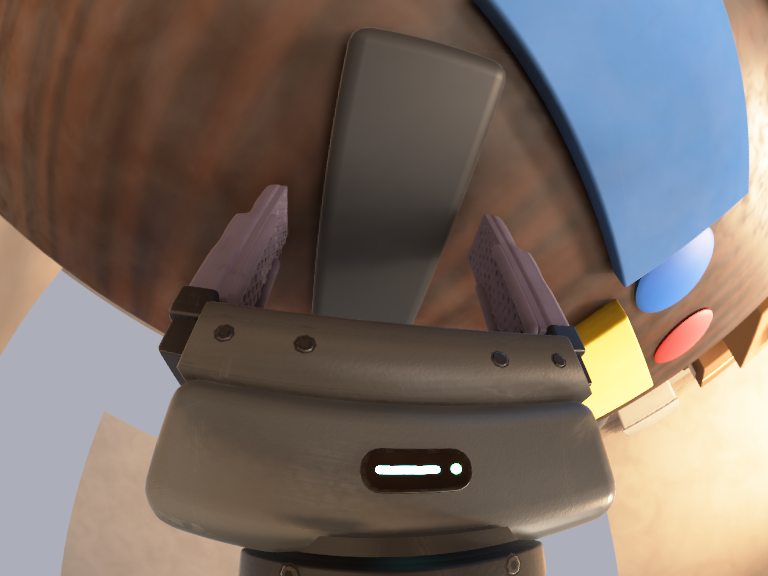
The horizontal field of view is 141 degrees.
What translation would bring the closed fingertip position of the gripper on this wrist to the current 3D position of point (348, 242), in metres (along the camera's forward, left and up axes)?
(0.011, 0.019, -0.008)

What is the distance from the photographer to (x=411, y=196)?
0.473 ft

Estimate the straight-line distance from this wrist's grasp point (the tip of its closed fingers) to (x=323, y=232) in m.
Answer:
0.033

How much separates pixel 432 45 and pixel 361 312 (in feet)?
0.505

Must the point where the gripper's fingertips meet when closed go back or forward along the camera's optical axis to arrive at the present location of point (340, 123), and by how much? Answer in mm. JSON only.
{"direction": "back", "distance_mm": 30}

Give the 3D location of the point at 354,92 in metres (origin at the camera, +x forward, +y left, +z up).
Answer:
(0.111, 0.012, 0.080)

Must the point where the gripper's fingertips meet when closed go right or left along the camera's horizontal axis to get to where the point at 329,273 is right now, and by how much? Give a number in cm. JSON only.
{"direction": "left", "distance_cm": 3.1}

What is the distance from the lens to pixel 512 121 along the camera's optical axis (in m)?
0.136

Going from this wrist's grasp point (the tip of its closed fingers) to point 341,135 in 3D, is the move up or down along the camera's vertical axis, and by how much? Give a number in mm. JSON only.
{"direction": "up", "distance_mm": 34}

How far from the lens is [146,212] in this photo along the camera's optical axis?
0.164m

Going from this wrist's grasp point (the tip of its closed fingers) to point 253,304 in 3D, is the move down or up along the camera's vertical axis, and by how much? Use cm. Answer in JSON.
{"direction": "down", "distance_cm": 3.8}

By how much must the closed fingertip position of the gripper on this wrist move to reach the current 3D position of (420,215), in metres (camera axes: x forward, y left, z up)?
(0.001, -0.018, 0.004)

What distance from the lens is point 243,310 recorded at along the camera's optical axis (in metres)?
0.065

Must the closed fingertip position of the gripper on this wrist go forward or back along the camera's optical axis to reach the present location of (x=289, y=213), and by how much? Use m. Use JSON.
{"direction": "forward", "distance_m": 0.023}

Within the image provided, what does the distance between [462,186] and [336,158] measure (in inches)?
2.38

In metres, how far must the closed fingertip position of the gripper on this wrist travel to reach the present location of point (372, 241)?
0.015

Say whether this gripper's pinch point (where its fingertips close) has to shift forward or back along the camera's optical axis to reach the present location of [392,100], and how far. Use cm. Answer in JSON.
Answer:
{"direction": "back", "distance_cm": 3.7}

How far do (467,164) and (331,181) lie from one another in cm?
6.4

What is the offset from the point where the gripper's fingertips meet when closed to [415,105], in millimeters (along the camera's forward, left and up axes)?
(-36, -13, 44)

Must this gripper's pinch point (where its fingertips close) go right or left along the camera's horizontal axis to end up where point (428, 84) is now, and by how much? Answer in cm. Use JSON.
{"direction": "right", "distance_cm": 1.8}
